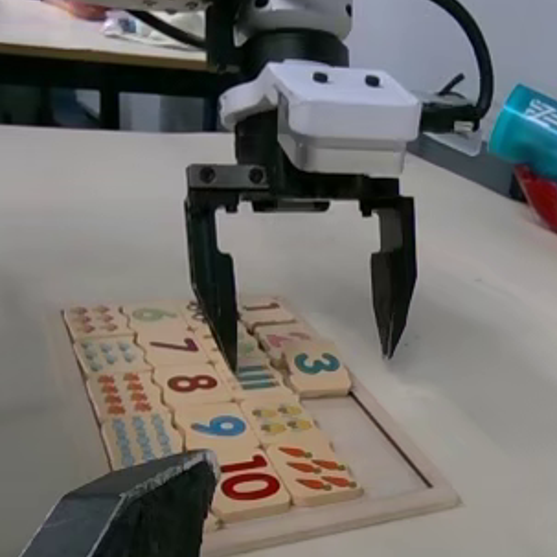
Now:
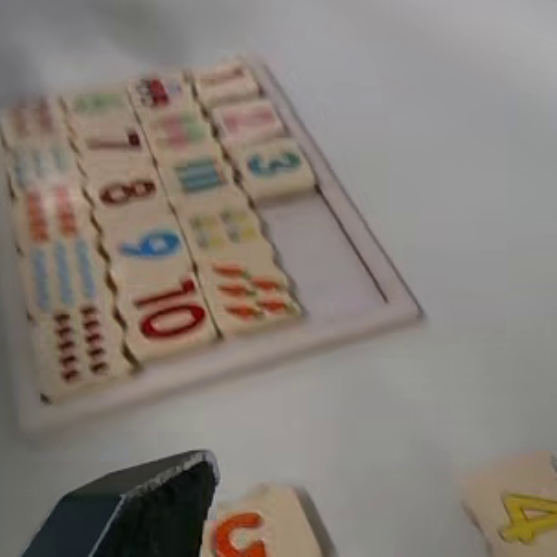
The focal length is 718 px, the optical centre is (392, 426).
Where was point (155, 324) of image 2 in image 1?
[235, 487]
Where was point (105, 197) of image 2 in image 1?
[172, 385]
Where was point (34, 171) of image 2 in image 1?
[103, 359]
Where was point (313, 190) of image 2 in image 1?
[348, 394]
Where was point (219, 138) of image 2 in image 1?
[266, 350]
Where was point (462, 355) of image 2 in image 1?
[501, 532]
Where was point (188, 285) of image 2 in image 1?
[259, 459]
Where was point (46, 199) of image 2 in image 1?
[118, 381]
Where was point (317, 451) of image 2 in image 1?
out of view
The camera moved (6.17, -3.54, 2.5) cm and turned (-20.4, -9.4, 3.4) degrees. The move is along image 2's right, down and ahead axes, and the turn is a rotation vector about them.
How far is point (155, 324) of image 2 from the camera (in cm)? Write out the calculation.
Match in image 1: (235, 487)
Lens distortion: small
With the camera's turn undone = (235, 487) rotated by (20.4, 9.4, -3.4) degrees = (349, 233)
Shift in x = 349 - 155 = 194 px
Pixels from centre = 349 - 392 = -43 px
Depth = (focal length · move right - pixels from centre · move ahead) / shift = (718 · 6.17 - (-43) · 2.5) / 194 = (4430.06 - (-107.5)) / 194 = 4537.56 / 194 = 23.4 cm
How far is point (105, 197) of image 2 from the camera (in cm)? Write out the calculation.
Match in image 1: (172, 385)
Lens distortion: small
With the camera's turn undone = (172, 385) rotated by (20.4, 9.4, -3.4) degrees = (274, 129)
Shift in x = 274 - 105 = 169 px
Pixels from centre = 274 - 392 = -118 px
Depth = (focal length · move right - pixels from centre · move ahead) / shift = (718 · 6.17 - (-118) · 2.5) / 169 = (4430.06 - (-295)) / 169 = 4725.06 / 169 = 28.0 cm
